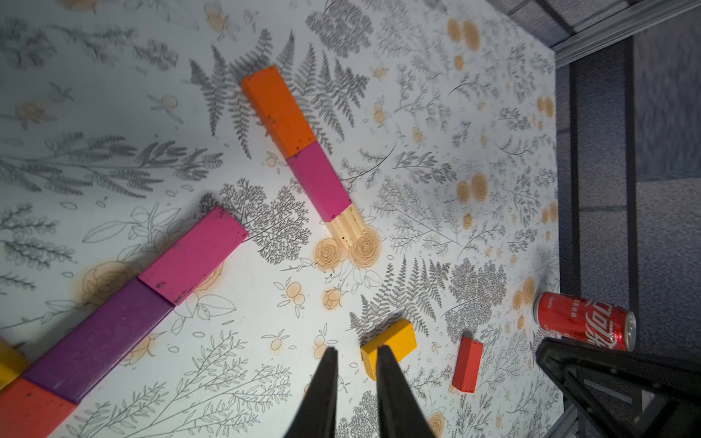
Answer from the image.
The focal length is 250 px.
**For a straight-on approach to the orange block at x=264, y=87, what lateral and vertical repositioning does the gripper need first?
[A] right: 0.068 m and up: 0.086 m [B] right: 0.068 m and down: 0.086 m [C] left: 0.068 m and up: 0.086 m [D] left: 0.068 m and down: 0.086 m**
C

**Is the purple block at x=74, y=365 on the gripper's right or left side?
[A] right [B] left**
B

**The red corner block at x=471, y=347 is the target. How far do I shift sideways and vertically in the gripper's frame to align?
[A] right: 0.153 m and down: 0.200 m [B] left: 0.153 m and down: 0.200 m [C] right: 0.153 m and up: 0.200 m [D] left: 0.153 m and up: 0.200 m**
A

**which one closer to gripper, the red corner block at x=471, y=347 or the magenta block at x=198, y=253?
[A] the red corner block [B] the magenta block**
B

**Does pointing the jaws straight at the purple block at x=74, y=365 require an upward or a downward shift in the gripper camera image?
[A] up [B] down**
B

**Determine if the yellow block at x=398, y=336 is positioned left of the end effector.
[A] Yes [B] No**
B

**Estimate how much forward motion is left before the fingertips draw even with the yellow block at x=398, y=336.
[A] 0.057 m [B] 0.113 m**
B

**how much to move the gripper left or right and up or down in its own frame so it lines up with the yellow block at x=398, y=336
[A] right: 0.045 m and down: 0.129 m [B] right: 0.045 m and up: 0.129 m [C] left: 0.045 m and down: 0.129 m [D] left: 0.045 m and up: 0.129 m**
A

